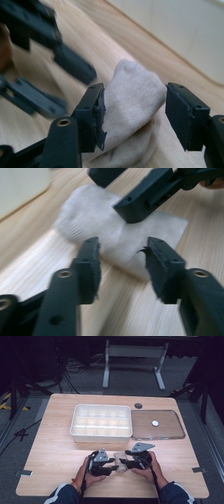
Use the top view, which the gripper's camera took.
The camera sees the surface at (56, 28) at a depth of 5.2 inches.
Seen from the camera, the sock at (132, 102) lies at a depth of 3.8 inches.
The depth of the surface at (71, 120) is 2.6 inches.
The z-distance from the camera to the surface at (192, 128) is 2.6 inches.
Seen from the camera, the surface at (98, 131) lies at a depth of 3.0 inches.
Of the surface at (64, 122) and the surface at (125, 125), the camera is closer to the surface at (64, 122).
